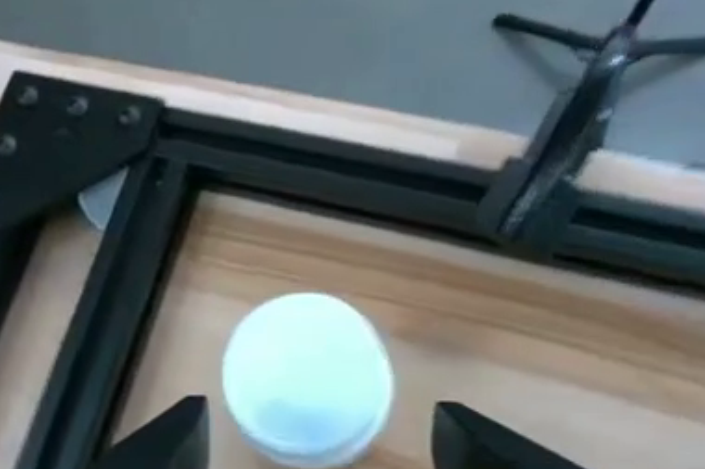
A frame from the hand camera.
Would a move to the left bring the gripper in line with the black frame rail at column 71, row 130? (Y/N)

Y.

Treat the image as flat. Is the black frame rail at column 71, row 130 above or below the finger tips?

Above.

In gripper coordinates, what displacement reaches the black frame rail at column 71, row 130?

8.2 cm to the left, then 4.9 cm up, then 12.3 cm forward.

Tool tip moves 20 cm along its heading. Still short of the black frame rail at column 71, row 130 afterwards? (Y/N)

N.

